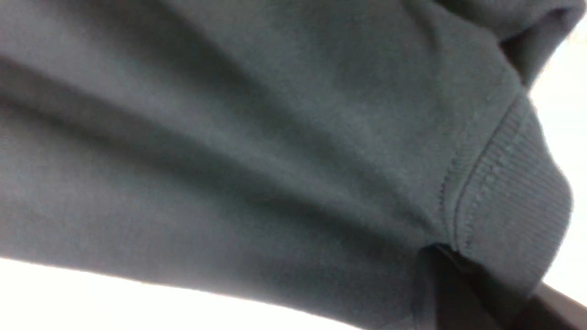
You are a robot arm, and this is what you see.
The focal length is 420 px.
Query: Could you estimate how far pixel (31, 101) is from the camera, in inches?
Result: 5.4 in
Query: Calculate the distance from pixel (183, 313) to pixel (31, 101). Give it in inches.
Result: 4.0 in
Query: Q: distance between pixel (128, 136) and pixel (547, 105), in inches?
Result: 5.6 in
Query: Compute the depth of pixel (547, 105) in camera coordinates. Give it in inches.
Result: 5.7 in
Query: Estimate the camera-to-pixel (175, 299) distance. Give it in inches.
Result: 7.0 in
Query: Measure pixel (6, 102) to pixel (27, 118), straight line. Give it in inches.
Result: 0.3 in
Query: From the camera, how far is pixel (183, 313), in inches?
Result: 7.1 in
